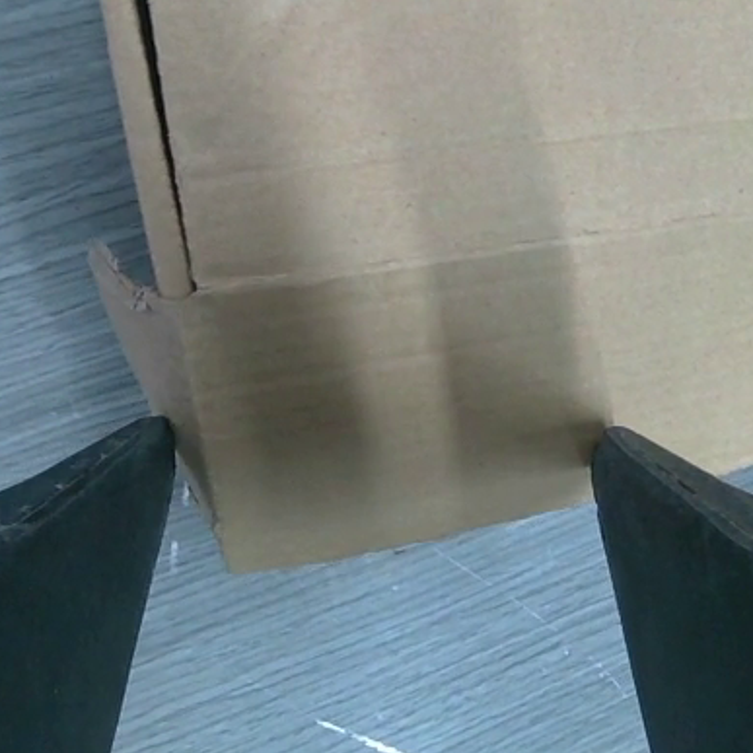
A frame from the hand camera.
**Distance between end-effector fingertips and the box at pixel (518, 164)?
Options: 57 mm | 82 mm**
57 mm

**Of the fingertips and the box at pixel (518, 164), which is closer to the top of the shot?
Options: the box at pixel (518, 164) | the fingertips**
the box at pixel (518, 164)

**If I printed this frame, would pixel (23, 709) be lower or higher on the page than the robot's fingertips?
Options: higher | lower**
lower

